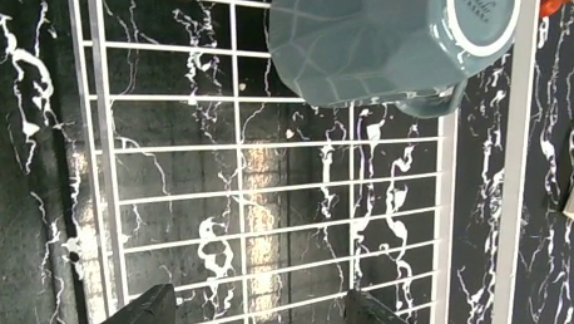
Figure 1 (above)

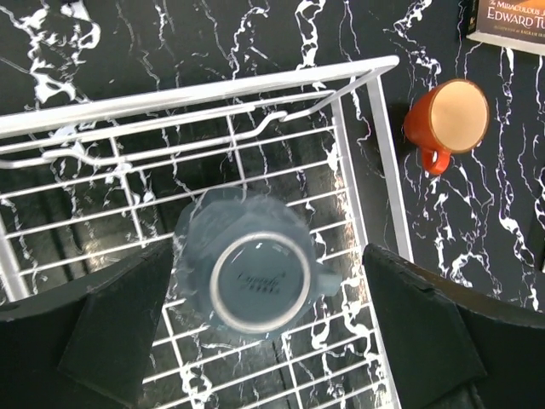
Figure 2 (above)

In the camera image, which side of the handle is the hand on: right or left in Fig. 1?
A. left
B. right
A. left
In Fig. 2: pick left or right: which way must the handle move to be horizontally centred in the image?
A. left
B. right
A. left
